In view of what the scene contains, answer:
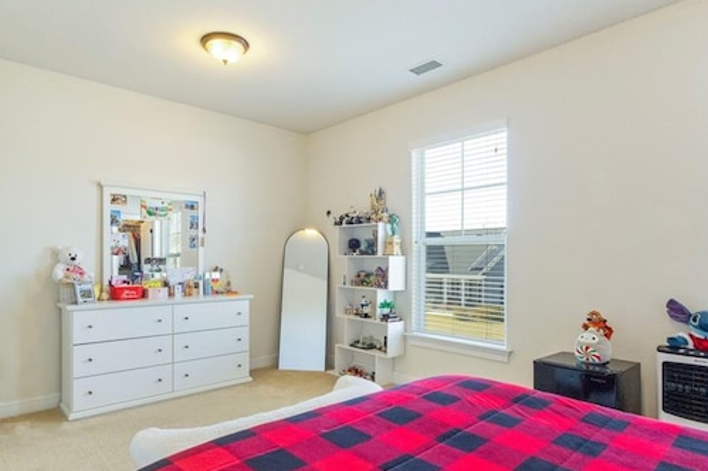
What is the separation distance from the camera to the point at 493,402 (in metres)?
1.80

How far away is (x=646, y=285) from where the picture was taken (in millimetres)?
2859

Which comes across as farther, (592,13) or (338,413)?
(592,13)

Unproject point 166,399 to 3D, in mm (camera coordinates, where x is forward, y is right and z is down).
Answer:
(3498, -1600, 1397)

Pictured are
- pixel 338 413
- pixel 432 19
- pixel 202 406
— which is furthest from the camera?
pixel 202 406

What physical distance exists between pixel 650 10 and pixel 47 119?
4332 mm

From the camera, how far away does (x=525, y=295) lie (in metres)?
3.40

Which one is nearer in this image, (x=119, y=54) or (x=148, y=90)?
(x=119, y=54)

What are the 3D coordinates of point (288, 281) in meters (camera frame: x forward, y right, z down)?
(4.89, -0.76, 0.53)

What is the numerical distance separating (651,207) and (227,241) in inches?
142

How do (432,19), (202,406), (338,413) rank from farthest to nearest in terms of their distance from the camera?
(202,406), (432,19), (338,413)

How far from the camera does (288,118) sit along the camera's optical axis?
4.73 metres

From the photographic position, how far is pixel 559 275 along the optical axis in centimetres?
324

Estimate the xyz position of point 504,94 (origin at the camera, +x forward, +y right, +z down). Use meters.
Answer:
(3.58, 1.15, -1.09)

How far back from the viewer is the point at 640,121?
9.63 feet

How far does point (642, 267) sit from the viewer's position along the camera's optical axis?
9.46 ft

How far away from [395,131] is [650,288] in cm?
248

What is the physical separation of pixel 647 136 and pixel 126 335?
3.93 metres

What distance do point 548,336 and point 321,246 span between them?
2.55 m

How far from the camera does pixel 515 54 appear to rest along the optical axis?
134 inches

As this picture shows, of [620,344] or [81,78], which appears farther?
[81,78]

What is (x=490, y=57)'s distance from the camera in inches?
136

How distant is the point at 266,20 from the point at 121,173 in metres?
1.98
